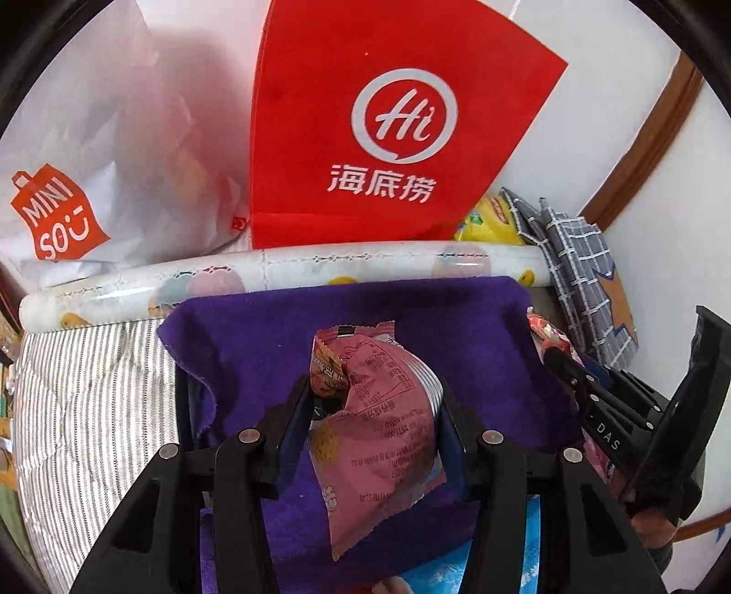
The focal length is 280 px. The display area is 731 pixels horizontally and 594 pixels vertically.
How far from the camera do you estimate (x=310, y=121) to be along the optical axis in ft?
0.539

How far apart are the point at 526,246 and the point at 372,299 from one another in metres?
0.245

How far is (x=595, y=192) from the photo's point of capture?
45.5 centimetres

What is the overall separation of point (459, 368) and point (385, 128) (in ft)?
0.702

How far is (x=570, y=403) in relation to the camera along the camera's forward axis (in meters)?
0.221

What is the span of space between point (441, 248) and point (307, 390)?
206 mm

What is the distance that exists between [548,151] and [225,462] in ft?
1.783

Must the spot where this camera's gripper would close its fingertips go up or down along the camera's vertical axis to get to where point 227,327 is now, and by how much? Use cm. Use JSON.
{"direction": "up", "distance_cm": 2.3}

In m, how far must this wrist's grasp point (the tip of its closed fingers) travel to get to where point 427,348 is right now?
0.128

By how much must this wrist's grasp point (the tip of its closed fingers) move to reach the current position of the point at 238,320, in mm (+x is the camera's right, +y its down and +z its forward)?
(-100, -28, 65)

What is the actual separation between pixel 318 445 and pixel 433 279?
19.4cm

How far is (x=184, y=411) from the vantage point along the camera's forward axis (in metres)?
0.142

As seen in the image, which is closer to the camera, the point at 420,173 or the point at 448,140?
the point at 448,140

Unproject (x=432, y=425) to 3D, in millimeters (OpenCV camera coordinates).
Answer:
(22, 41, 94)

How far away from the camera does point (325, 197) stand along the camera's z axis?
8.96 inches

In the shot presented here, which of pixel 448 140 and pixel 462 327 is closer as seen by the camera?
pixel 448 140

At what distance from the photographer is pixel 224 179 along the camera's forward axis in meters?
0.232

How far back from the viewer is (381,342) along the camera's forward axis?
0.116 metres

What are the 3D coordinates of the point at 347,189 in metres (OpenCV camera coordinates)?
(-0.020, -0.104, 0.225)

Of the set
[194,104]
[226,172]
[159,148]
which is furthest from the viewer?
[226,172]

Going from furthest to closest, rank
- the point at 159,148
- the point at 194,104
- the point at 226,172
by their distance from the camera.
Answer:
the point at 226,172 > the point at 194,104 > the point at 159,148

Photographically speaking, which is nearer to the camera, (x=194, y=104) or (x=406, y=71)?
(x=406, y=71)

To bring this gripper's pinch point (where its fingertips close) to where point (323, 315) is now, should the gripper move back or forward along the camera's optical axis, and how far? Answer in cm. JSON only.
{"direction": "forward", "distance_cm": 9.7}

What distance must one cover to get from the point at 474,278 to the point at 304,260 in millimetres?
172

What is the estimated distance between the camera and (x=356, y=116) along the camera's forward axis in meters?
0.169

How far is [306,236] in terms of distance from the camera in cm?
25.5

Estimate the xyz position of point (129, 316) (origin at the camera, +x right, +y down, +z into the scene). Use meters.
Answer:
(-0.198, 0.004, 0.168)
